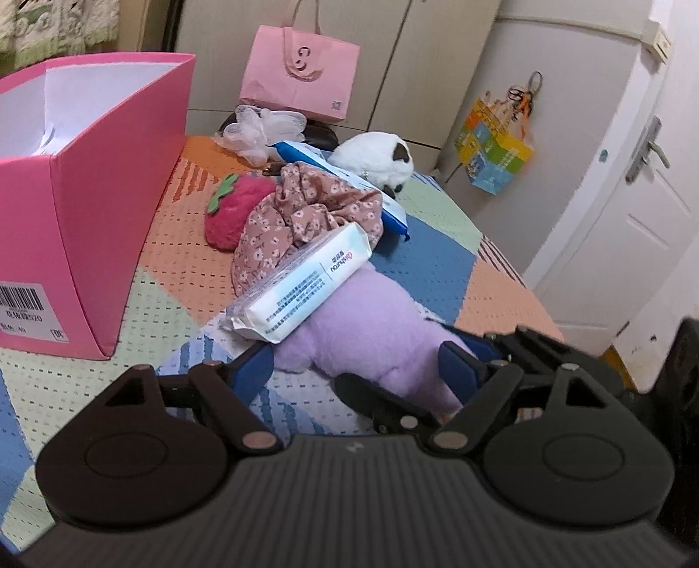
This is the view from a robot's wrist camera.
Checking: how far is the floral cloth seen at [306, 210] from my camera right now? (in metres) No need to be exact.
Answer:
Around 0.20 m.
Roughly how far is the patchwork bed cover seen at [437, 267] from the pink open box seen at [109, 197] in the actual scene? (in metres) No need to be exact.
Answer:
Around 0.25 m.
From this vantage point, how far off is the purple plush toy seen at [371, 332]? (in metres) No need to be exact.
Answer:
Around 0.15 m.
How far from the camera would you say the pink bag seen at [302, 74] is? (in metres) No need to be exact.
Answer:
Around 0.80 m.
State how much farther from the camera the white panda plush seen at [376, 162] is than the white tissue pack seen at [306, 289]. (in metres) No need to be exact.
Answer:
Around 0.14 m.
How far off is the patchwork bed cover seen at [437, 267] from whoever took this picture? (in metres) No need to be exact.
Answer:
Around 0.28 m.
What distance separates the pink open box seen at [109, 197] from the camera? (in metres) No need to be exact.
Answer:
Around 0.12 m.
